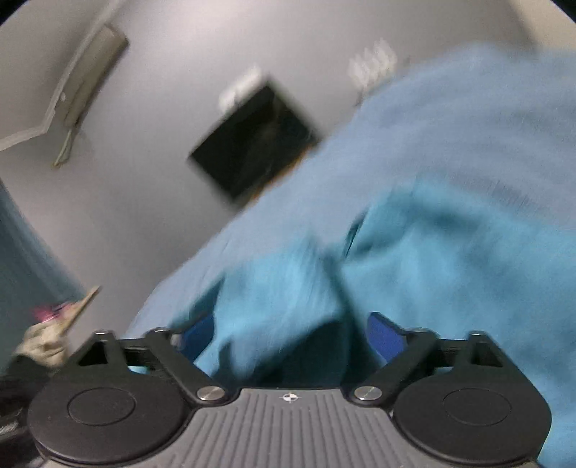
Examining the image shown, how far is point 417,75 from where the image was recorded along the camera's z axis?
19.30 inches

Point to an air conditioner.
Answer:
(90, 72)

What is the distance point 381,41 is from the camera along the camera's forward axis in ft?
3.892

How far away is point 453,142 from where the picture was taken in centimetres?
29.7

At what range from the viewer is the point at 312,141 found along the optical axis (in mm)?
1586

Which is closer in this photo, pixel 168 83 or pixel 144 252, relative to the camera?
pixel 168 83

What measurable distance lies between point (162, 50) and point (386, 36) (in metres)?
1.592

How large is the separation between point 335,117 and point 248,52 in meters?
0.746

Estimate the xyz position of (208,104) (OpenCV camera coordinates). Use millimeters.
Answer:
(-582, -1071, 1631)

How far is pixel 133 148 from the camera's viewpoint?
6.153 ft

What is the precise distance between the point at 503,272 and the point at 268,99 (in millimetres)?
1661

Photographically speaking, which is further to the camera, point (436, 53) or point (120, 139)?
point (120, 139)

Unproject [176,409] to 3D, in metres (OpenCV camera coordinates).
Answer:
(-0.026, 0.035, 0.050)

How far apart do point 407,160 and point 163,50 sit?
2.091 m

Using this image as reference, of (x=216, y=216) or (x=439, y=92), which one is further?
(x=216, y=216)

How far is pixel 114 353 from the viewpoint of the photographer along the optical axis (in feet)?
0.220

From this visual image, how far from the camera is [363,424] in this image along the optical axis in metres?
0.049

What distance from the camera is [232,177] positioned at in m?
1.756
